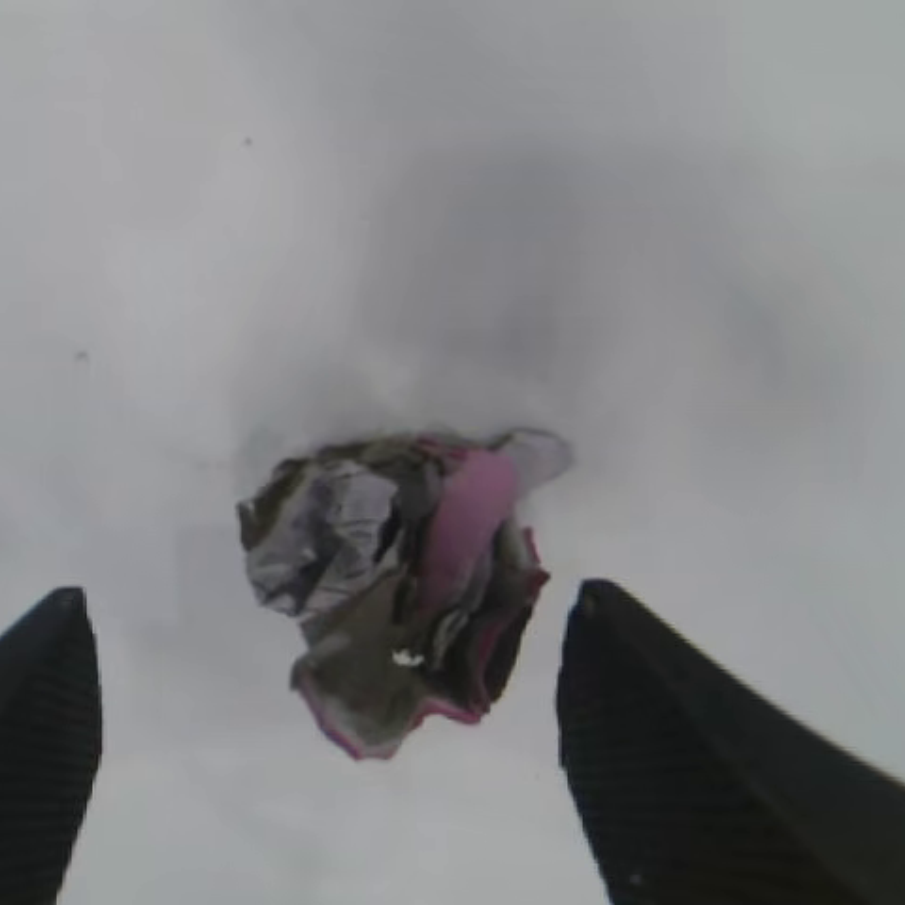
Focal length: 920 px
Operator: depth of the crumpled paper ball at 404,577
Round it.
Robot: Its depth is about 12 centimeters.
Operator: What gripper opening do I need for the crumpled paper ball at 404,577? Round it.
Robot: About 4 centimeters, judging by the image.
